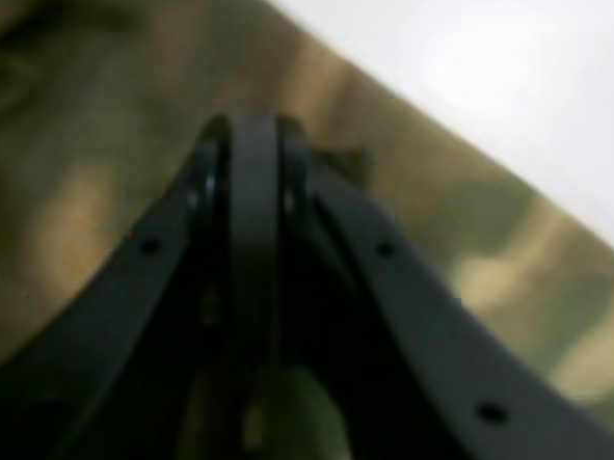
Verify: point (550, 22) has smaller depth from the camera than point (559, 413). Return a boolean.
False
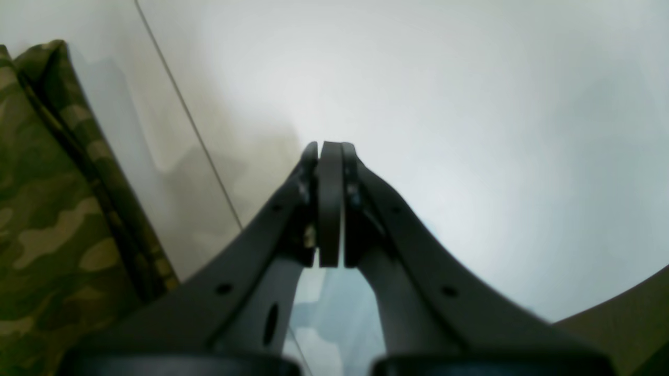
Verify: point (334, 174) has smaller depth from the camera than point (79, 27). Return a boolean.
True
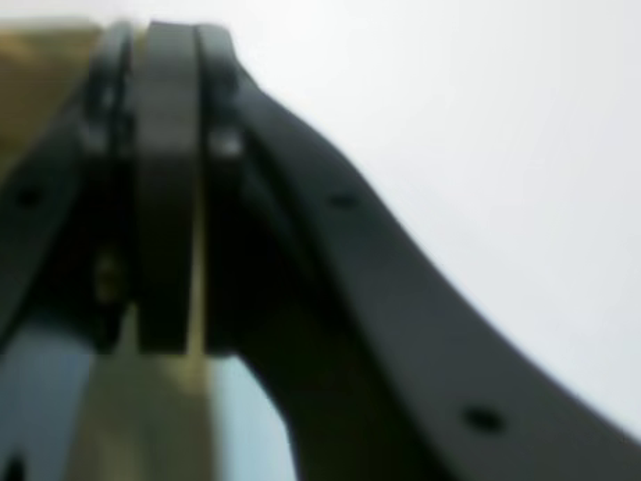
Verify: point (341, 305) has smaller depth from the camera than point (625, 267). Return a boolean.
True
